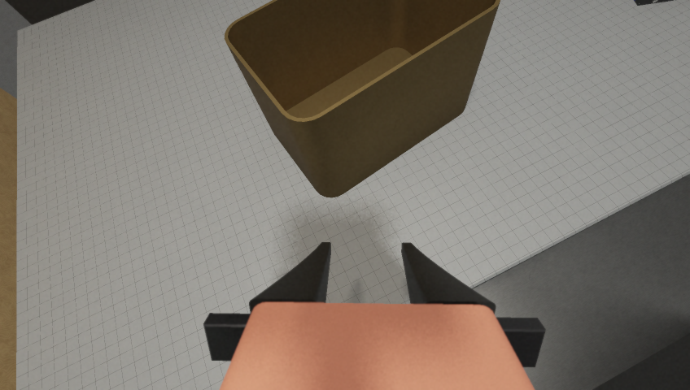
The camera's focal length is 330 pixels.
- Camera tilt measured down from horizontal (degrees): 64
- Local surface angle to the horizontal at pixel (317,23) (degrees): 90
